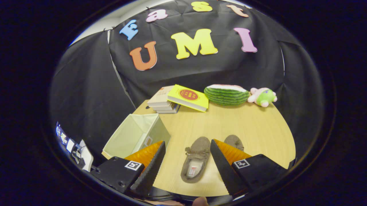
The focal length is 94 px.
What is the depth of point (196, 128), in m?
0.482
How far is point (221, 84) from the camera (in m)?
0.800
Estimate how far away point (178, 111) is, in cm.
66.4
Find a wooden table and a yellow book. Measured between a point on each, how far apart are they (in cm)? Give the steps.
Wooden table: at (258, 128), depth ~ 35.8 cm
Yellow book: at (188, 96), depth ~ 60.7 cm
Offset across the image ~ 39.9 cm
Depth offset = 60.7 - 35.8 = 24.9 cm
Total distance = sqrt(offset across the image**2 + depth offset**2) = sqrt(39.9**2 + 24.9**2) = 47.0 cm
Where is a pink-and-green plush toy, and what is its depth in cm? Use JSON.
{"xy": [262, 97], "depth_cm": 44.1}
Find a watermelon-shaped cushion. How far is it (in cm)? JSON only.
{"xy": [226, 94], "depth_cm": 52.1}
